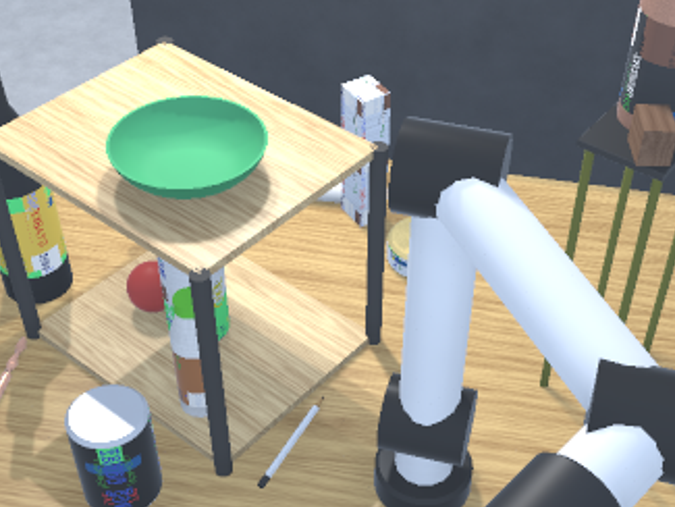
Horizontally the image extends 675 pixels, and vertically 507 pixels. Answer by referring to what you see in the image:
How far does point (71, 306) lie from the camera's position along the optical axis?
1197 millimetres

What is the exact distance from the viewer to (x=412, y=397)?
2.988 feet

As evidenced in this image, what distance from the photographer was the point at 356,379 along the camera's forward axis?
1127 mm

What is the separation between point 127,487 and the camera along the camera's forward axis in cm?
96.7

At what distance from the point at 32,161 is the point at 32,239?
0.634 ft

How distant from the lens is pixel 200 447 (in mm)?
1047

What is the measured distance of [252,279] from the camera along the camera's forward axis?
48.44 inches

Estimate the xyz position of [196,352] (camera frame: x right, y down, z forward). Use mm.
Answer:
(-134, 94, 1014)

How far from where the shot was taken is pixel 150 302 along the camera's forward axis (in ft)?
3.79

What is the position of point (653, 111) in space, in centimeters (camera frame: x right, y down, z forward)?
(26.0, -11.7, 87.4)

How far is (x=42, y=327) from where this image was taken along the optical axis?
1.17 meters

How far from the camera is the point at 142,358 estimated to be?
3.732 ft

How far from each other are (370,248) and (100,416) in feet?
1.02

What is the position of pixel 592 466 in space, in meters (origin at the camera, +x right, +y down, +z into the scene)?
(0.150, 0.125, 0.615)
